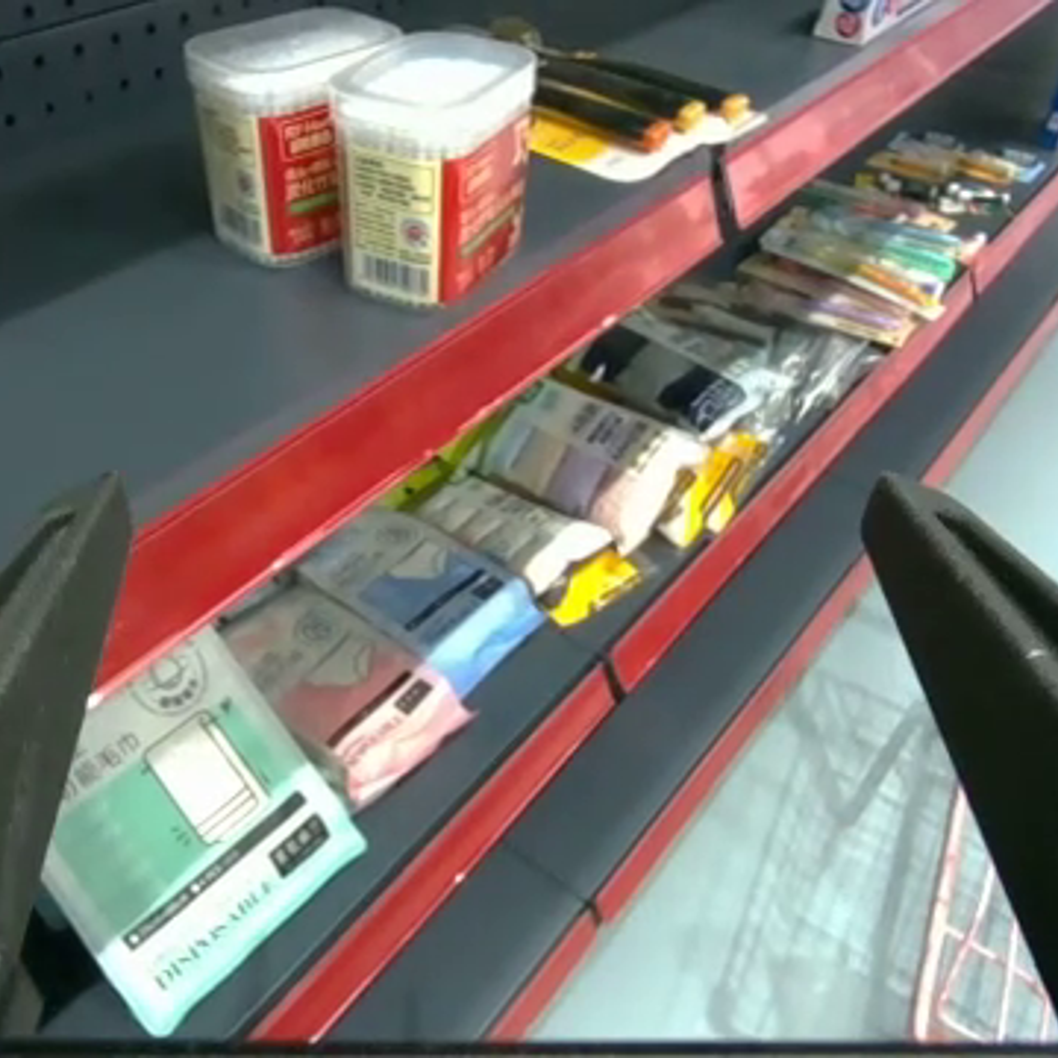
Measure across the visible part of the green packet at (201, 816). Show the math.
Real size: about 17.1 cm
Edges: (68, 916), (296, 745)
Apparent size = sqrt((296 - 68)^2 + (916 - 745)^2) = 285 px
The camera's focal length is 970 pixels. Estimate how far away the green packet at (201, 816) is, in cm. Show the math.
Depth = focal length * real size / apparent size = 970 * 17.1 / 285 = 58.2 cm
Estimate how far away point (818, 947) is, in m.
1.135
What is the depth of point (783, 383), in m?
0.913
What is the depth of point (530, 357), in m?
0.412
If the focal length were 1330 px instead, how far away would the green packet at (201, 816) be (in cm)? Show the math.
Depth = focal length * real size / apparent size = 1330 * 17.1 / 285 = 79.8 cm
